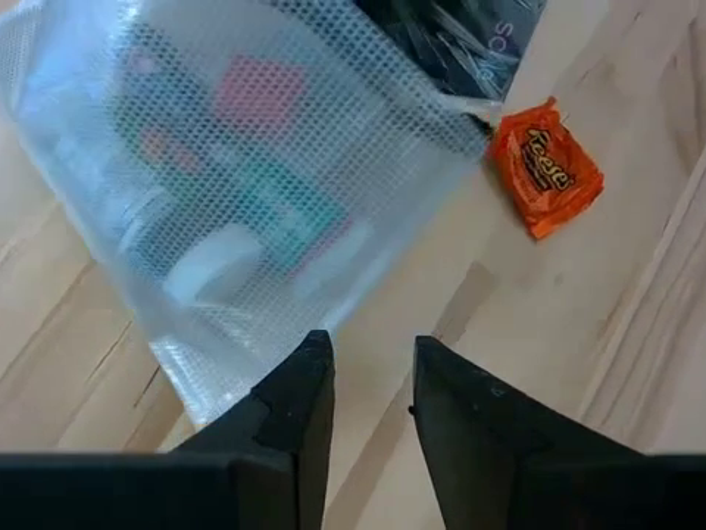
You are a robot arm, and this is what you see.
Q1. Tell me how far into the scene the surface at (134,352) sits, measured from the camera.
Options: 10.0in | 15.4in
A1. 10.0in

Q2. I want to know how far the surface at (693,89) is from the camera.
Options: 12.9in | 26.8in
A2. 12.9in

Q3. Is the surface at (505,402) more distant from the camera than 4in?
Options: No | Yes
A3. No

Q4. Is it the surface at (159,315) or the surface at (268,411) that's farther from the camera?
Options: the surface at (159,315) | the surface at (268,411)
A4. the surface at (159,315)

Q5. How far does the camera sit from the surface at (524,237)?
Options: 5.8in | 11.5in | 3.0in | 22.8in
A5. 11.5in

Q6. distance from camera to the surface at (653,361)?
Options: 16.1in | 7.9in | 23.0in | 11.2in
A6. 11.2in

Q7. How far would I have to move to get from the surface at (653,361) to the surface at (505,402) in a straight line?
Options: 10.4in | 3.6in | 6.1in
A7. 10.4in

